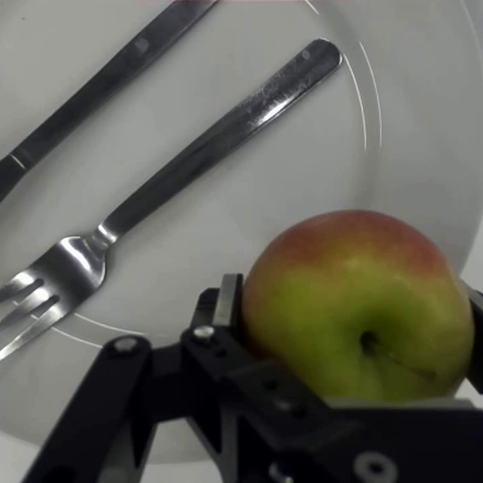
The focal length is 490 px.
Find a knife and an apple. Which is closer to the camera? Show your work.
Knife: pixel (51, 130), depth ≈ 20.4 cm
Apple: pixel (354, 301), depth ≈ 12.5 cm
Depths: 12.5 < 20.4
Closer to the camera: apple
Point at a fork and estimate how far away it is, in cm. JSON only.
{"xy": [200, 157], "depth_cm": 21.0}
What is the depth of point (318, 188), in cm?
21.7
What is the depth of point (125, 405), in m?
0.10
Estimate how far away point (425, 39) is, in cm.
21.2
